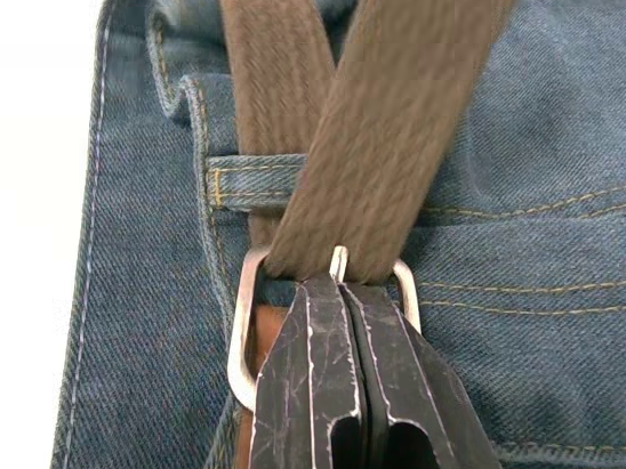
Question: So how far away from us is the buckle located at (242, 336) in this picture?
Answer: That's 9.0 cm.

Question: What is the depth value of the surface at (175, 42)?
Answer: Close to 14.0 cm.

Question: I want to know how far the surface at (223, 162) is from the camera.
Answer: It's roughly 11.3 cm from the lens.

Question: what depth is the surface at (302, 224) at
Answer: Roughly 10.0 cm from the viewpoint.

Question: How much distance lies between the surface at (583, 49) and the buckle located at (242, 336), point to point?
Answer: approx 15.4 cm

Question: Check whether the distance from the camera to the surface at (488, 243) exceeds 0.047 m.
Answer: Yes.

